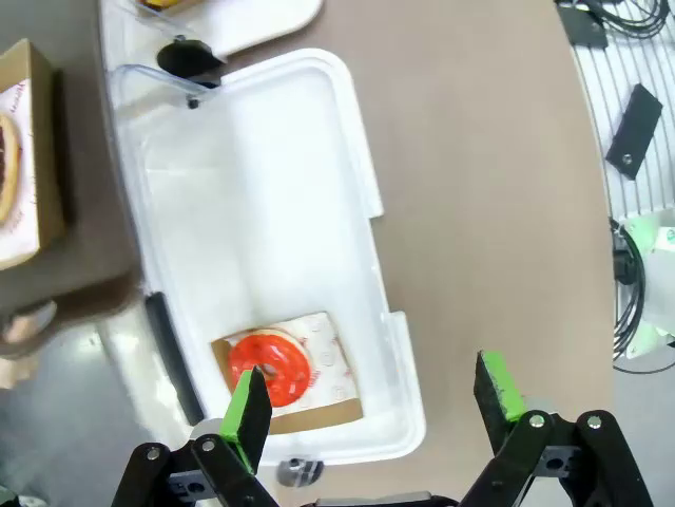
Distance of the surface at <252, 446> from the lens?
11.1 cm
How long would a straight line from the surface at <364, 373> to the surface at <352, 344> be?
3.7 cm
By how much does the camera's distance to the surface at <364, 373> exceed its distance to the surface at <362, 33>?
6.2 cm
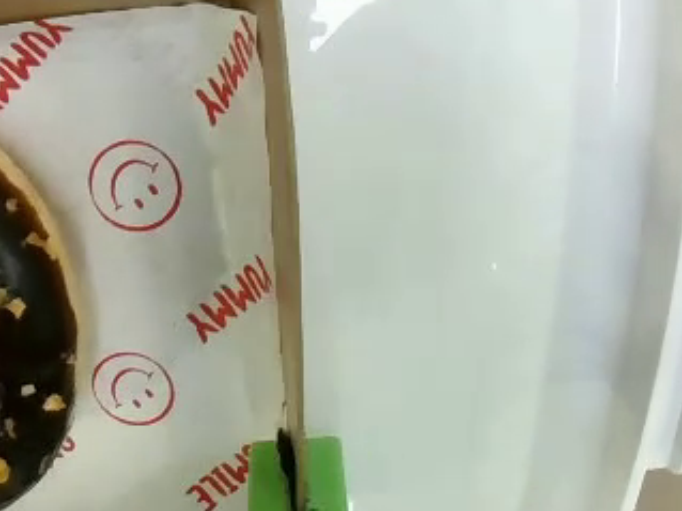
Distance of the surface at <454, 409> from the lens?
16.3 cm
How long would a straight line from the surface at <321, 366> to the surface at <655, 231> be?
7.1 cm
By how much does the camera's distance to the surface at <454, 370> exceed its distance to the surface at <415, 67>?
2.4 cm
